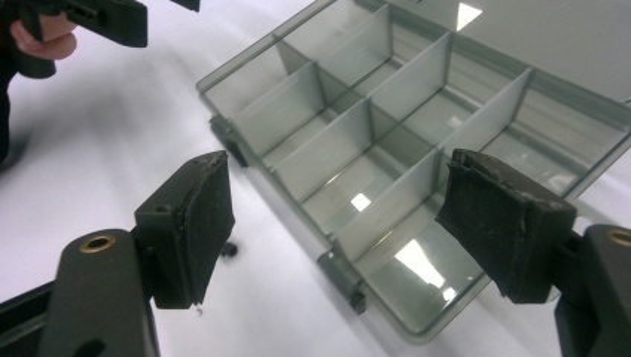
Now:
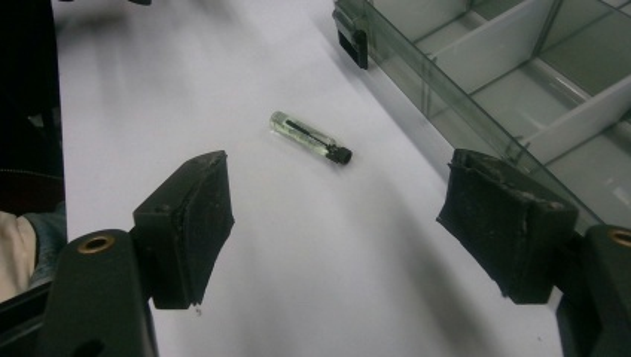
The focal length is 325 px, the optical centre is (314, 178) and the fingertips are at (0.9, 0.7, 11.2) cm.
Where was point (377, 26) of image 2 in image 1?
[241, 139]
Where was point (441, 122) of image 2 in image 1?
[312, 204]
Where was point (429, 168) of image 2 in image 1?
[300, 251]
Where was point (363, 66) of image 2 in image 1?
[244, 165]
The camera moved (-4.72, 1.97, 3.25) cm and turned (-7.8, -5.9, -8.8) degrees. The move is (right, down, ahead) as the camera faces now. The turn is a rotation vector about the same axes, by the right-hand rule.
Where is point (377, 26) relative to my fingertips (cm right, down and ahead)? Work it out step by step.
In image 1: (241, 139)
Lens distortion: small
Without the rotation = (241, 139) rotated by (7.8, 5.9, 8.8) degrees = (284, 86)
Disparity in x = 284 − 377 = -93 px
Pixels from centre = 284 − 314 = -30 px
Depth = (focal length × move right − pixels from centre × move ahead) / disparity = (325 × (-4.72) − (-30) × 3.25) / (-93) = (-1534 − (-97.5)) / (-93) = -1436.5 / (-93) = 15.4 cm
Right of the camera = (x − centre x) × depth / focal length = (377 − 314) × 15.4 / 325 = 3.0 cm
Down from the camera = (y − centre y) × depth / focal length = (26 − 178) × 15.4 / 325 = -7.2 cm
Offset = (right, down, depth) − fingertips = (3.0, -7.2, 15.4) − (0.9, 0.7, 11.2) = (2.1, -7.9, 4.2) cm
Between the fingers? no
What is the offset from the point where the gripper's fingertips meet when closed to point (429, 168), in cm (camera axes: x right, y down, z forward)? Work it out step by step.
In image 1: (300, 251)
Lens distortion: small
Without the rotation = (300, 251) rotated by (7.8, 5.9, 8.8) degrees = (326, 205)
Disparity in x = 326 − 429 = -103 px
Pixels from centre = 326 − 314 = 12 px
Depth = (focal length × move right − pixels from centre × move ahead) / disparity = (325 × (-4.72) − 12 × 3.25) / (-103) = (-1534 − 39) / (-103) = -1573 / (-103) = 15.3 cm
Right of the camera = (x − centre x) × depth / focal length = (429 − 314) × 15.3 / 325 = 5.4 cm
Down from the camera = (y − centre y) × depth / focal length = (168 − 178) × 15.3 / 325 = -0.5 cm
Offset = (right, down, depth) − fingertips = (5.4, -0.5, 15.3) − (0.9, 0.7, 11.2) = (4.5, -1.2, 4.1) cm
Between the fingers? no
